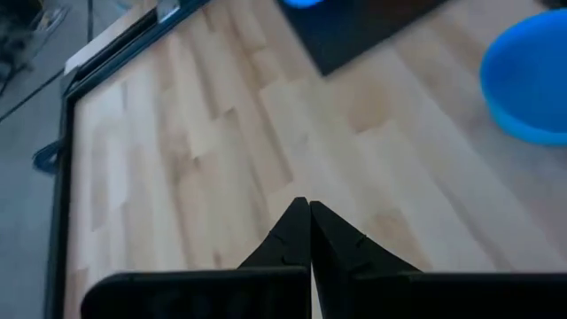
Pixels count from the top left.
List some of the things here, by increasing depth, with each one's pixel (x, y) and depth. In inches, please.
1. blue round object: [524, 73]; 10.7 in
2. black mat: [333, 33]; 15.7 in
3. black object: [44, 159]; 22.0 in

